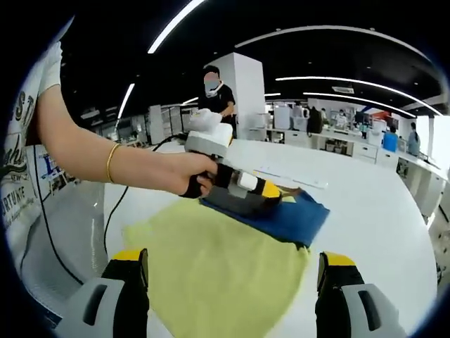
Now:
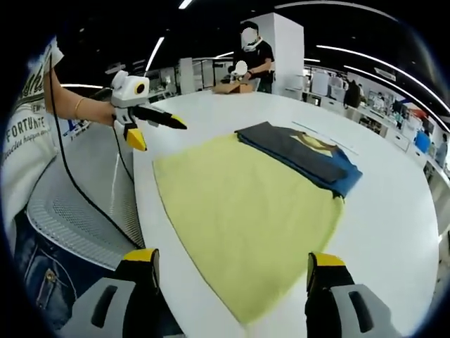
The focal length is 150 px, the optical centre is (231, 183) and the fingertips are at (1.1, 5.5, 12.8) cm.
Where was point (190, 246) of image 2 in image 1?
[163, 316]
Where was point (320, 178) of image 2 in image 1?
[282, 232]
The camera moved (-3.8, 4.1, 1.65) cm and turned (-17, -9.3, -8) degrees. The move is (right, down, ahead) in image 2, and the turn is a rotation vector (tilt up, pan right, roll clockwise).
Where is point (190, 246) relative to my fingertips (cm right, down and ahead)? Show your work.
Match in image 1: (163, 316)
Lens distortion: too large to triangulate
Depth ≈ 17.0 cm
Right of the camera ≈ -5.1 cm
Down from the camera ≈ 7.9 cm
Offset = (right, down, depth) − fingertips = (-5.1, 7.9, 17.0) − (1.1, 5.5, 12.8) = (-6.2, 2.4, 4.2) cm
Between the fingers? no
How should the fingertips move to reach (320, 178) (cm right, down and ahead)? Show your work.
Match in image 1: (282, 232)
Lens distortion: too large to triangulate
Depth ≈ 25.2 cm
Right of the camera ≈ 17.3 cm
Down from the camera ≈ -0.9 cm
Offset = (right, down, depth) − fingertips = (17.3, -0.9, 25.2) − (1.1, 5.5, 12.8) = (16.2, -6.4, 12.4) cm
Between the fingers? no
